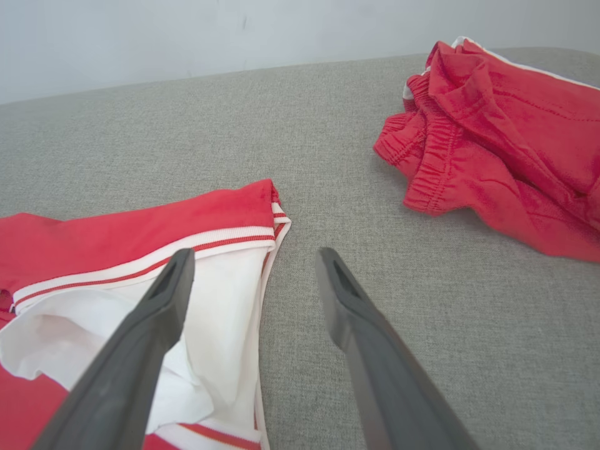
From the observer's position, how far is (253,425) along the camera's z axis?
138 mm

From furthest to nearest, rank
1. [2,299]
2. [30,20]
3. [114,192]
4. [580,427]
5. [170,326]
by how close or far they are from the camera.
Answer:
[30,20] → [114,192] → [2,299] → [580,427] → [170,326]

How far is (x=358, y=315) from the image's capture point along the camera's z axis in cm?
8.1

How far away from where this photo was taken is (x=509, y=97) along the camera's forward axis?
0.19 meters

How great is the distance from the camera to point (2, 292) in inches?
7.25

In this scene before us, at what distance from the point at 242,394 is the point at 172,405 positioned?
0.106 feet

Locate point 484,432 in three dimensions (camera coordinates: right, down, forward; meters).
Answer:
(0.083, 0.093, 0.145)

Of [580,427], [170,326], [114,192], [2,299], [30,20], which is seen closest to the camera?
[170,326]

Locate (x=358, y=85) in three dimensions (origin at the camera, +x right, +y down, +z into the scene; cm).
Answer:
(5.4, -13.1, 29.6)

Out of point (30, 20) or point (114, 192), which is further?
point (30, 20)

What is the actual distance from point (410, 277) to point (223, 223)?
0.370 feet

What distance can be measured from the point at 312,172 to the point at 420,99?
8.8 centimetres

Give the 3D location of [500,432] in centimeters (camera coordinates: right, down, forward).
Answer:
(9.0, 9.3, 14.5)

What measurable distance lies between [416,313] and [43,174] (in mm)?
326

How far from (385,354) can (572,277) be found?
170mm

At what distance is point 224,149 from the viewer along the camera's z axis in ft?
0.83

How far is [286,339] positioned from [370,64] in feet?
0.93

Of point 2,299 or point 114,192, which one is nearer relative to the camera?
point 2,299

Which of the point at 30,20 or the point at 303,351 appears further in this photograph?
the point at 30,20

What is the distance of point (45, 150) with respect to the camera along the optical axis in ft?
0.92

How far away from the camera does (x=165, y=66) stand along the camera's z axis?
495mm

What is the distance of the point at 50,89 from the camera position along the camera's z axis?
0.54m

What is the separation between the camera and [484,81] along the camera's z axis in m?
0.18
